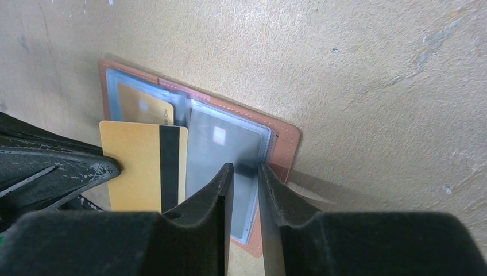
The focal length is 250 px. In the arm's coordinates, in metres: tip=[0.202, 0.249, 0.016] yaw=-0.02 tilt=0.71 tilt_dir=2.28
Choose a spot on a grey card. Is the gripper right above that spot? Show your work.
Grey card: at (215, 155)
Spot straight below the gripper: (248, 165)
Error right in the image ≈ -0.024 m
Error up in the image ≈ 0.001 m
Image right, in the arm's axes = (cos(yaw), sin(yaw)) = (cos(-0.02), sin(-0.02)) = (1.000, -0.020)
Image up, in the arm's axes = (-sin(yaw), cos(yaw)) = (0.020, 1.000)
Move = error right × image right + error up × image up = -0.024 × (1.000, -0.020) + 0.001 × (0.020, 1.000) = (-0.024, 0.001) m
New position = tip + move = (0.202, 0.249) + (-0.024, 0.001) = (0.178, 0.250) m
Length of the move = √((-0.024)² + 0.001²) = 0.024 m
Lined up (within 0.02 m)? 0.024 ≥ 0.02, so no
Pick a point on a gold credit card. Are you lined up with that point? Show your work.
Gold credit card: at (138, 167)
Spot straight below the gripper: (248, 165)
Error right in the image ≈ -0.073 m
Error up in the image ≈ -0.009 m
Image right, in the arm's axes = (cos(yaw), sin(yaw)) = (cos(-0.02), sin(-0.02)) = (1.000, -0.020)
Image up, in the arm's axes = (-sin(yaw), cos(yaw)) = (0.020, 1.000)
Move = error right × image right + error up × image up = -0.073 × (1.000, -0.020) + (-0.009) × (0.020, 1.000) = (-0.073, -0.008) m
New position = tip + move = (0.202, 0.249) + (-0.073, -0.008) = (0.129, 0.241) m
Length of the move = √((-0.073)² + (-0.008)²) = 0.073 m
Lined up (within 0.02 m)? 0.073 ≥ 0.02, so no
